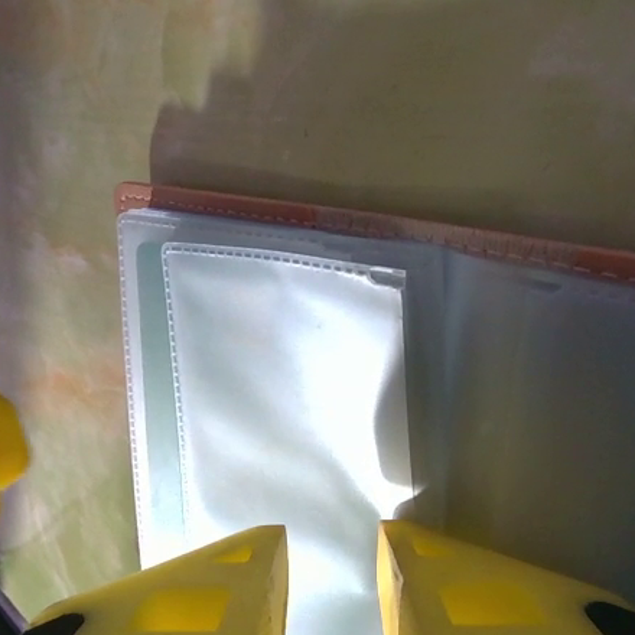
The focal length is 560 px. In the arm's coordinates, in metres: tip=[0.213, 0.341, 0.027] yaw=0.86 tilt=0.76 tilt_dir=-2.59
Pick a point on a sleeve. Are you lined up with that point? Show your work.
Sleeve: pixel (283, 401)
Going straight down, the gripper lands at: (361, 531)
Error right in the picture ~ -0.015 m
Error up in the picture ~ 0.021 m
Picture right, in the arm's axes = (cos(yaw), sin(yaw)) = (cos(0.86), sin(0.86)) = (0.652, 0.758)
Picture up, in the arm's axes = (-sin(yaw), cos(yaw)) = (-0.758, 0.652)
Move = error right * picture right + error up * picture up = -0.015 * (0.652, 0.758) + 0.021 * (-0.758, 0.652) = (-0.026, 0.002) m
New position = tip + move = (0.213, 0.341) + (-0.026, 0.002) = (0.187, 0.343) m
Length of the move = sqrt((-0.026)**2 + 0.002**2) = 0.026 m
Lined up (within 0.02 m)? 0.026 >= 0.02, so no
